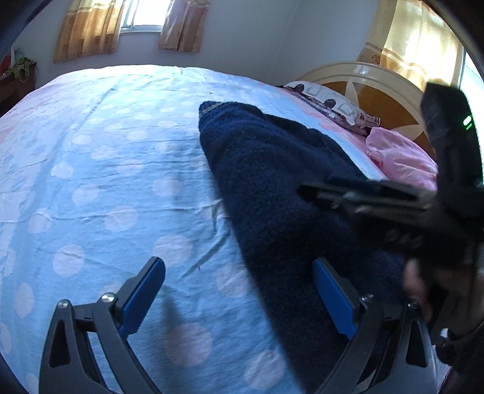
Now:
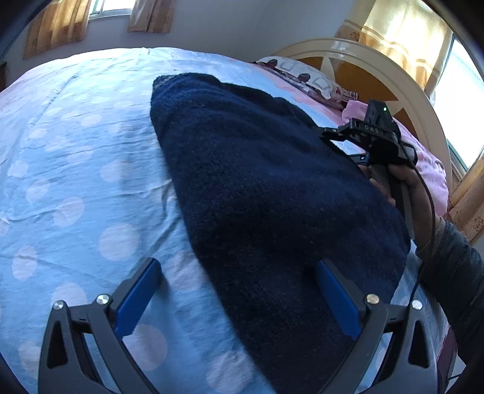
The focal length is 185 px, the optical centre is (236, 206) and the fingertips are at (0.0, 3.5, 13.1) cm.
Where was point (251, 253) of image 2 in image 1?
[298, 263]
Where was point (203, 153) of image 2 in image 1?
[258, 181]
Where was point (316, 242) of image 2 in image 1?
[346, 257]
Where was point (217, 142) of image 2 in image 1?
[269, 172]
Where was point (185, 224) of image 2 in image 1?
[239, 239]
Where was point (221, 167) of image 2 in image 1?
[275, 194]
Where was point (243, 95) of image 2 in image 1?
[283, 127]
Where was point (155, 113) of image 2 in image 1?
[207, 138]
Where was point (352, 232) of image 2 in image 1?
[375, 252]
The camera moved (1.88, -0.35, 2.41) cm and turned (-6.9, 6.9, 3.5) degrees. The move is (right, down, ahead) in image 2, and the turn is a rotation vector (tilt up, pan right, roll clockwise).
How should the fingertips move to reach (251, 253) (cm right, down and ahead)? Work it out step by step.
Same point in image 1: (298, 263)
Lens distortion: too large to triangulate
Estimated depth ≈ 10.3 cm
Right of the camera = (x - centre x) · depth / focal length = (251 - 236) · 10.3 / 185 = 0.8 cm
Down from the camera = (y - centre y) · depth / focal length = (253 - 206) · 10.3 / 185 = 2.6 cm
Offset = (right, down, depth) - fingertips = (0.8, 2.6, 10.3) - (0.0, 3.5, 13.1) = (0.8, -0.9, -2.8) cm
Would the fingertips close on that exact spot? maybe
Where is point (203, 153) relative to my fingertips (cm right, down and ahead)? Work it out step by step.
Same point in image 1: (258, 181)
Lens distortion: small
Without the rotation = (258, 181) rotated by (6.9, -6.9, -3.5) degrees = (234, 157)
Disparity in x = 234 - 203 = 31 px
Pixels from centre = 234 - 236 = -2 px
Depth = (focal length · move right - pixels from centre · move ahead) / disparity = (185 · 1.88 - (-2) · 2.41) / 31 = (347.8 - (-4.82)) / 31 = 352.62 / 31 = 11.4 cm
Right of the camera = (x - centre x) · depth / focal length = (203 - 236) · 11.4 / 185 = -2.0 cm
Down from the camera = (y - centre y) · depth / focal length = (153 - 206) · 11.4 / 185 = -3.3 cm
Offset = (right, down, depth) - fingertips = (-2.0, -3.3, 11.4) - (0.0, 3.5, 13.1) = (-2.0, -6.8, -1.7) cm
Would the fingertips close on that exact spot? no
